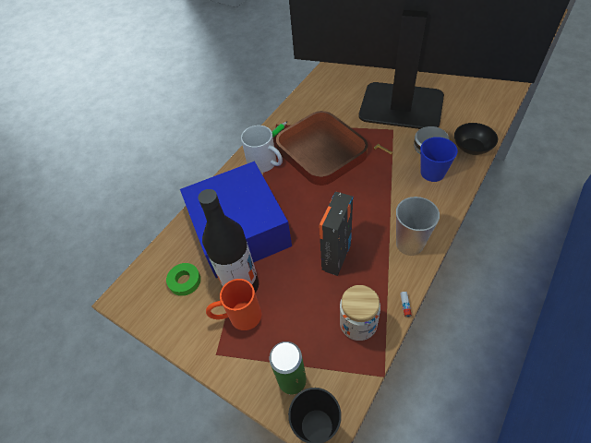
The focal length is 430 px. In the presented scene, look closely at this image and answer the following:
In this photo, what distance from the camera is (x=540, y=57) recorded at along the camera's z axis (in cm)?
100.1

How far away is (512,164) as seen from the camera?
2.001 metres

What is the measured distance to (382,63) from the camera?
3.697 feet

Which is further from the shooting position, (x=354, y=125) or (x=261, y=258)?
(x=354, y=125)

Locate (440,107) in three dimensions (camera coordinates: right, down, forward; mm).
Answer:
(401, -315, 1194)

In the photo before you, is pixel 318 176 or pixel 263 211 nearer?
pixel 263 211

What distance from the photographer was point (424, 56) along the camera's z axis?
1.080 m

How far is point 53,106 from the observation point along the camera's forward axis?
99.69 inches

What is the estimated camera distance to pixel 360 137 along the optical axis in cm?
111.7

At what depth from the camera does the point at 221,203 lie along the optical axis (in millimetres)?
941

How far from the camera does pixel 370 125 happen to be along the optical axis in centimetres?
118.9

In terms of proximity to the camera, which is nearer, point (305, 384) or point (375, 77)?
point (305, 384)

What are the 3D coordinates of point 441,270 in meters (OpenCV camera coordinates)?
(0.579, 0.195, 1.711)

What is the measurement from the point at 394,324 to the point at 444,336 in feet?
2.663

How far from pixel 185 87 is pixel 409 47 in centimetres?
179.8

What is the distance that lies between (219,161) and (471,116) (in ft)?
4.295

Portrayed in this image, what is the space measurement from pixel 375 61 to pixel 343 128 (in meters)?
0.189
